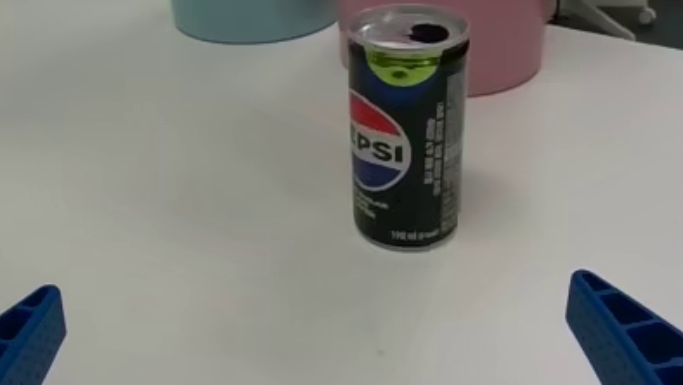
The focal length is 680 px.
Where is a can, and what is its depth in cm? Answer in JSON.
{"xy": [406, 84], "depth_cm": 27.7}
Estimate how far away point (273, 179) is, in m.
0.376
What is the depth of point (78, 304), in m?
0.298
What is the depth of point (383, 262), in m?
0.312
